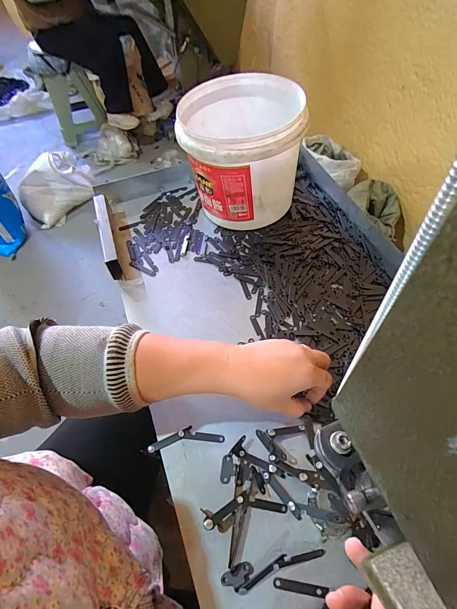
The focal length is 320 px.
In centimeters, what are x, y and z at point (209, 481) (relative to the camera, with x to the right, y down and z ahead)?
(-2.0, 18.9, 32.8)

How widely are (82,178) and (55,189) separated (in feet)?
0.525

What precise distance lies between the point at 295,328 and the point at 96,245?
1.502 metres

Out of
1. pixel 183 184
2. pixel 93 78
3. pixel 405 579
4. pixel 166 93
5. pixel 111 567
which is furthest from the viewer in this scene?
pixel 166 93

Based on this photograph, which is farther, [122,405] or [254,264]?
[254,264]

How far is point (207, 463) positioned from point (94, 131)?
2.403m

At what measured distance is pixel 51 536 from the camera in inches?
8.85

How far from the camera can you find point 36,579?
0.190m

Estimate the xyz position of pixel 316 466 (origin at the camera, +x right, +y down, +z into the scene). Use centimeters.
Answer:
(8.2, 15.2, 28.6)

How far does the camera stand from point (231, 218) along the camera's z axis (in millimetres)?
546

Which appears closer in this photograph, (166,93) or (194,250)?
(194,250)

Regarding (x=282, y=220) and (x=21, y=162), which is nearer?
(x=282, y=220)

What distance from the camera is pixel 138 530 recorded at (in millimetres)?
399

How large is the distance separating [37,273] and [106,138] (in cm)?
99.3

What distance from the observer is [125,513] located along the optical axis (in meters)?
0.404

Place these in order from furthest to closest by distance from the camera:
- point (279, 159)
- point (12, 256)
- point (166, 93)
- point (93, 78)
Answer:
point (166, 93)
point (93, 78)
point (12, 256)
point (279, 159)

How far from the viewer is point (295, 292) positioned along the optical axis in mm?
473

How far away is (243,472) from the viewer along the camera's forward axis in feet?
1.080

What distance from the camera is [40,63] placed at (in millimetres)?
2118

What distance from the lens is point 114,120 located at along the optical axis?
2177 mm

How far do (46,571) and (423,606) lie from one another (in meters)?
0.222

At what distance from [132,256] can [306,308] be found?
295mm

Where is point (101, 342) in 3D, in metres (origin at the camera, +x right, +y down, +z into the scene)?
(-0.121, 0.038, 0.308)
